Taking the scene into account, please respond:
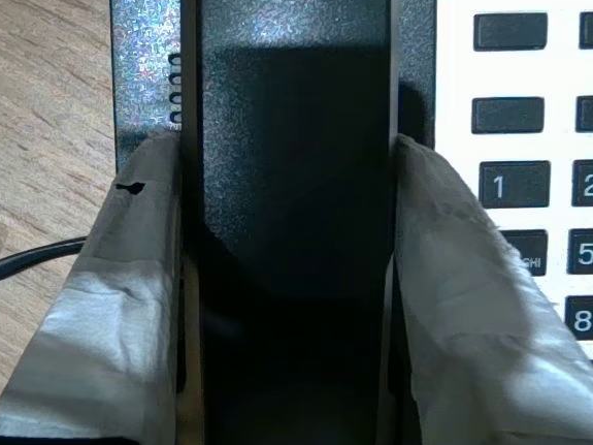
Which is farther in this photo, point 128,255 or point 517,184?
point 517,184

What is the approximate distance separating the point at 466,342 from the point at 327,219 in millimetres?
28

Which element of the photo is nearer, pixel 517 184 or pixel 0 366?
pixel 517 184

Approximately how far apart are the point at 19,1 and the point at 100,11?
0.080ft

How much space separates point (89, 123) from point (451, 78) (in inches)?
3.92

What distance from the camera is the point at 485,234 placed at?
8.3cm

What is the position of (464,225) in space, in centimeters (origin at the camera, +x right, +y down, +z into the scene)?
(2.0, 0.0, 8.4)

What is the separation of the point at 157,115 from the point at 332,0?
0.214 feet

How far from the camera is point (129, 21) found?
0.137 meters

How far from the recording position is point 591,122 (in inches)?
5.90

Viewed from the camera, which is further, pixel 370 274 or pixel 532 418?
pixel 370 274

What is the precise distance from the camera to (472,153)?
0.491 feet

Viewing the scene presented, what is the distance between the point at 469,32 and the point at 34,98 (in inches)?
4.67

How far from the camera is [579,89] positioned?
0.487 ft

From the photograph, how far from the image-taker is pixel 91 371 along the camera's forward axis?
0.061 meters

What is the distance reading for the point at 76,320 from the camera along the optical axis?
2.62 inches

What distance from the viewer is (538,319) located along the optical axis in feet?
0.234

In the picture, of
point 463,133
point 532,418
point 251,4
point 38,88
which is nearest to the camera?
point 532,418

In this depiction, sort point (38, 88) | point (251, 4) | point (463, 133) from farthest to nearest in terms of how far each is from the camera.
point (38, 88)
point (463, 133)
point (251, 4)

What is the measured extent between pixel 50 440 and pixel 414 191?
0.188ft

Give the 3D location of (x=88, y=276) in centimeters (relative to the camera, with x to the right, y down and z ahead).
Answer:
(-2.3, 0.6, 7.3)

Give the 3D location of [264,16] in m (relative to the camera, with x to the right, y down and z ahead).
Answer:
(-0.004, -0.027, 0.087)

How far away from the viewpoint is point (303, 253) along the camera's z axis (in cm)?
9.3
